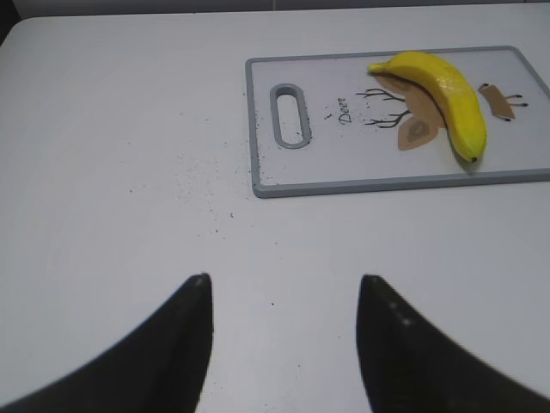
Input: Any idea how far the spot at (522, 360) is from the spot at (333, 158), in centimeters?
Output: 24.0 cm
Input: Tell me which of the spot at (253, 110) and the spot at (155, 195) sits nearer to the lens.
Output: The spot at (155, 195) is closer.
Input: how far is the spot at (253, 110) from the spot at (74, 95) in real life
[centimeters]
Output: roughly 23.0 cm
Input: What's the front-to-back distance from the spot at (334, 379) to the spot at (204, 84), relative to the camera, in centimeters?
Output: 22.3 cm more distance.
Input: How far back from the lens is the spot at (74, 95), in centimeters?
Output: Roughly 53.2 cm.
Input: Checking: how far is the spot at (333, 158) from my camera right now, in centimeters?
Output: Looks like 44.5 cm.
Input: What's the range from the camera to the spot at (522, 360), in centimeters?
Output: It's about 31.9 cm away.
